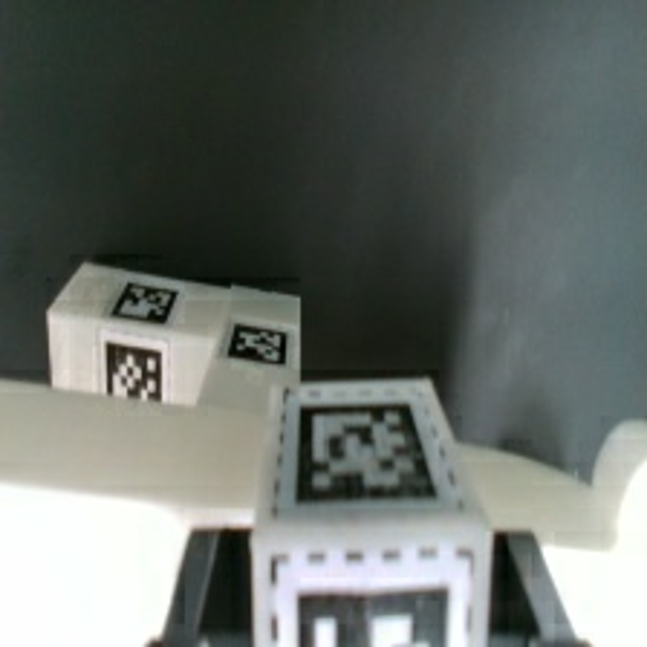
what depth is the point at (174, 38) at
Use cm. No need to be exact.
18

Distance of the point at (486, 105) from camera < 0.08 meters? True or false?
false

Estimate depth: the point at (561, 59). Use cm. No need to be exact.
19

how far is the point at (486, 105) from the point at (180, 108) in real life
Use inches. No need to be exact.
5

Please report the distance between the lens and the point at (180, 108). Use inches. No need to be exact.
7

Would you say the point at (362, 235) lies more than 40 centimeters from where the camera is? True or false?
false

